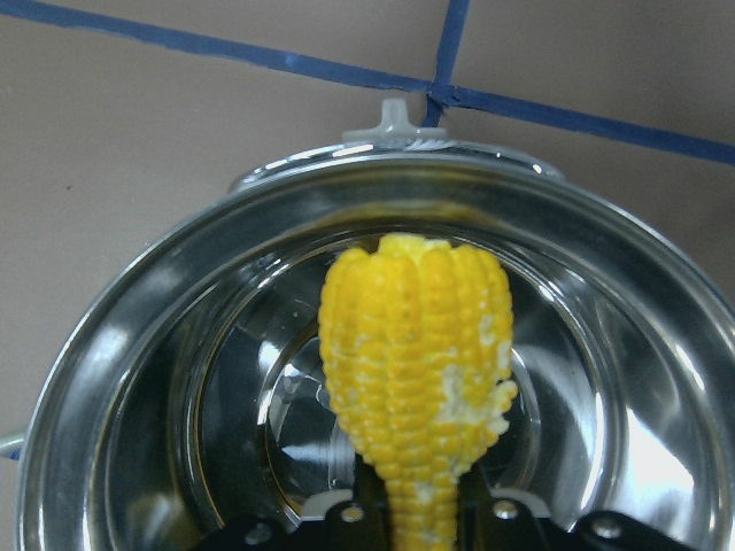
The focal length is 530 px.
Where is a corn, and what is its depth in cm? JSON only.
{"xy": [417, 318], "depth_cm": 11.9}
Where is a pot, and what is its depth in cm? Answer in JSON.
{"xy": [182, 418], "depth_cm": 21.9}
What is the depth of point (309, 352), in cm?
25.1
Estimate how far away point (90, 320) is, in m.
0.154
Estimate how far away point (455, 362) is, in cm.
11.9
